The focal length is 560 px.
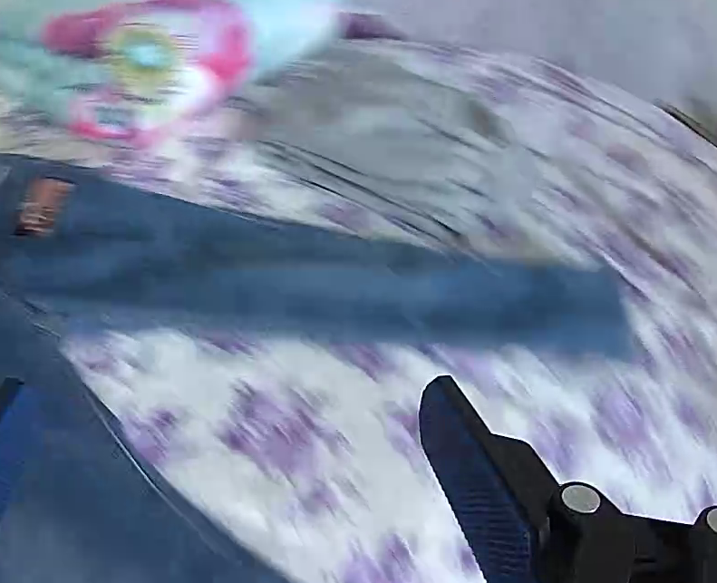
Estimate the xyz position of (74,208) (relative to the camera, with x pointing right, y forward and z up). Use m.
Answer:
(-0.221, 0.395, 0.063)

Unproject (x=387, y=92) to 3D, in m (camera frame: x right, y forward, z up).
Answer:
(0.036, 0.556, 0.204)

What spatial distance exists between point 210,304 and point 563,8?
1.823 feet

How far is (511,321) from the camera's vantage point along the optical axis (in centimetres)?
44.4

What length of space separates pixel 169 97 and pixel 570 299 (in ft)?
1.34

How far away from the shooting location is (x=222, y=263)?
407 millimetres

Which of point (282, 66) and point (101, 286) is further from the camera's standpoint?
point (282, 66)

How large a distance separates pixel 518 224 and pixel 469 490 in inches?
19.18

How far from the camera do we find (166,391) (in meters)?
0.34

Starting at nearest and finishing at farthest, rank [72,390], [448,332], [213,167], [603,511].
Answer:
[603,511] < [72,390] < [448,332] < [213,167]

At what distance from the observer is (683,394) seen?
44.9cm

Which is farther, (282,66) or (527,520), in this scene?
(282,66)

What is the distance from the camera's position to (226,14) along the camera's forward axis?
0.55m

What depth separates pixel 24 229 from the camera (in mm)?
372

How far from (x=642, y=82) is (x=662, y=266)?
23.0 centimetres

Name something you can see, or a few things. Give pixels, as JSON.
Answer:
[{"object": "jeans", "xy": [16, 365]}]

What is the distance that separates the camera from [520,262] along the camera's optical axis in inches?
17.95

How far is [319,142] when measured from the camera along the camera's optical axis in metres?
0.51
